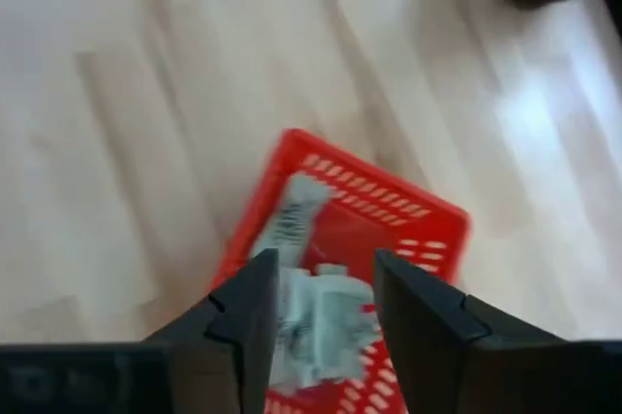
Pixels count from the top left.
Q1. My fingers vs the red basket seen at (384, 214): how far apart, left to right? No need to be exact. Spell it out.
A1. Four centimetres to the right.

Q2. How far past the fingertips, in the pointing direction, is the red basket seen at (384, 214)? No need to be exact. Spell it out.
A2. Twelve centimetres.

